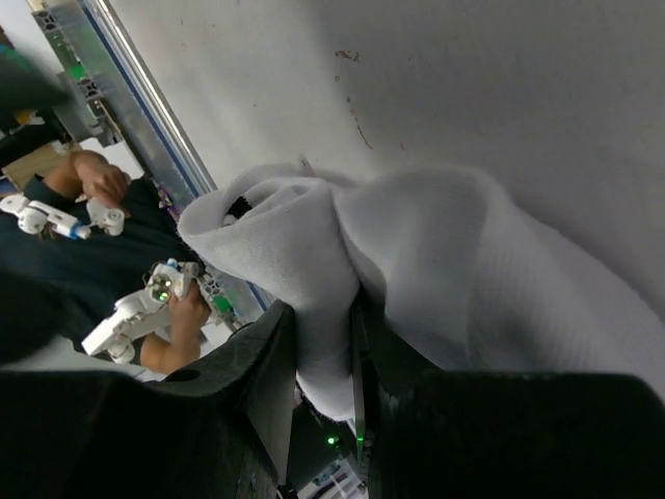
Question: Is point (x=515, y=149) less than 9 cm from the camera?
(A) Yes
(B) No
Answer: (A)

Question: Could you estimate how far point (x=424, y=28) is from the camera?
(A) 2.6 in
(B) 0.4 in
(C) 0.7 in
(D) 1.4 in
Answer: (A)

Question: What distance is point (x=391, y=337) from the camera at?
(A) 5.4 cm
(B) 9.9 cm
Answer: (B)

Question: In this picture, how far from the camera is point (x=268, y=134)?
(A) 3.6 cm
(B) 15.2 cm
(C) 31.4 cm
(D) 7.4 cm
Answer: (B)

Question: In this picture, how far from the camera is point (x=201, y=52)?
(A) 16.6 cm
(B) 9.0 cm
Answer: (A)

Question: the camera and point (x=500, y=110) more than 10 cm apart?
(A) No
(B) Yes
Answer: (A)

